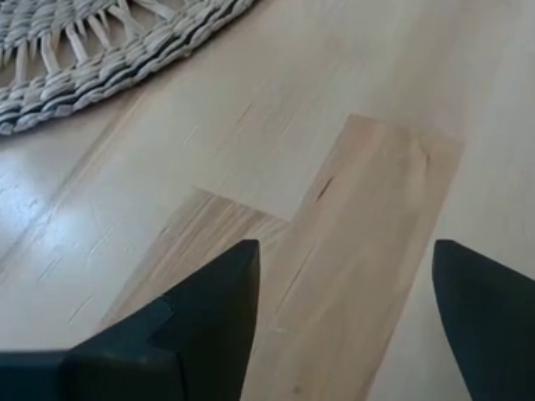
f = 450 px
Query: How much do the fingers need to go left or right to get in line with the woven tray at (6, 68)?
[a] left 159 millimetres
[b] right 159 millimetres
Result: a
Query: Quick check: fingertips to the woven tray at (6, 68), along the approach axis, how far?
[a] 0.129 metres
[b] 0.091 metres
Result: a
